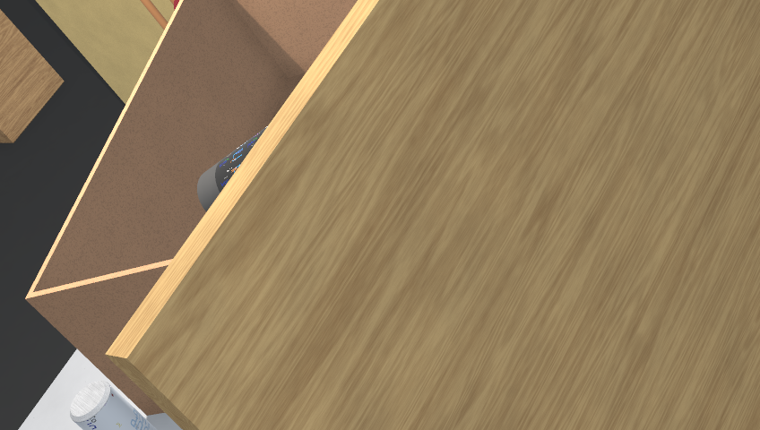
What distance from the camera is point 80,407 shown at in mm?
1440

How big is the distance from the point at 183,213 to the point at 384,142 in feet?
2.960

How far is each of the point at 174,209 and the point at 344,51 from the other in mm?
917

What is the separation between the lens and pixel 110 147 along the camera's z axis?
1631 millimetres

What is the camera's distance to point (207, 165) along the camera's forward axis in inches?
70.11

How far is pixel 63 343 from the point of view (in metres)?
3.329

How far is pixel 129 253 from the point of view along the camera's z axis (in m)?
1.622

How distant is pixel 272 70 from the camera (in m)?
1.949

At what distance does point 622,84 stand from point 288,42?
0.954 m

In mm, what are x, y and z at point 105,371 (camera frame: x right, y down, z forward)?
(-312, 178, 1551)

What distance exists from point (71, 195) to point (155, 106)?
7.260ft

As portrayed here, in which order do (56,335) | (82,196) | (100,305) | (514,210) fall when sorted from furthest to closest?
(56,335) → (82,196) → (100,305) → (514,210)

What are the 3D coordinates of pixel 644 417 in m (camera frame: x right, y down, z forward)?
(0.209, 0.161, 1.080)

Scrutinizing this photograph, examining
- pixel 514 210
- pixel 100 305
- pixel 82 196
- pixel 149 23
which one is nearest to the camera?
pixel 514 210

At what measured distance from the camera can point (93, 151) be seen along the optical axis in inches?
156.10

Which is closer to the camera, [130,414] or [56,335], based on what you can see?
[130,414]

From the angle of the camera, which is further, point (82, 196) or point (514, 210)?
point (82, 196)

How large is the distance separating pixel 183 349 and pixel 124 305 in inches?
28.18

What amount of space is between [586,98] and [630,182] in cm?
8.6

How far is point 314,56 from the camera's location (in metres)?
1.937

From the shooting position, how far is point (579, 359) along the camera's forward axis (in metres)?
1.013

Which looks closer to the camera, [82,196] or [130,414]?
[130,414]

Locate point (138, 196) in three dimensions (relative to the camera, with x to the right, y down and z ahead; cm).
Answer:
(-29.3, -2.2, 165.5)
